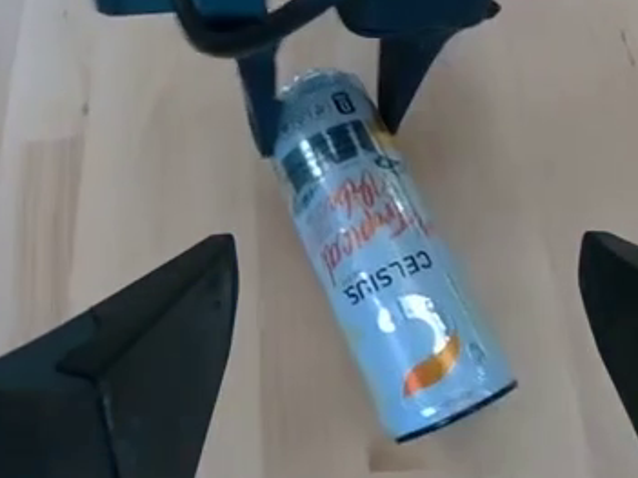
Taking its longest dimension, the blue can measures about 14 cm.
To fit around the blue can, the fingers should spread 5 cm.
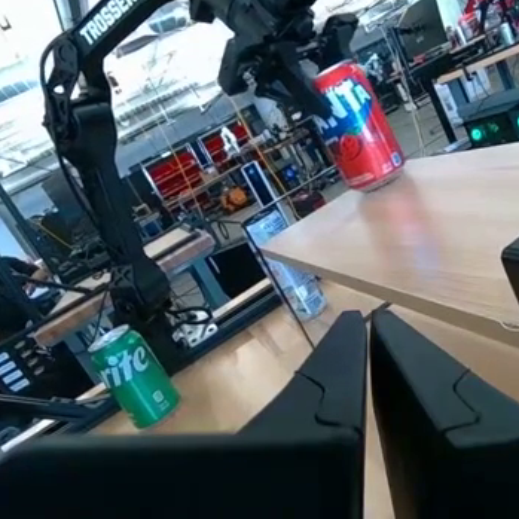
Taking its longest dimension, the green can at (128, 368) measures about 12 cm.
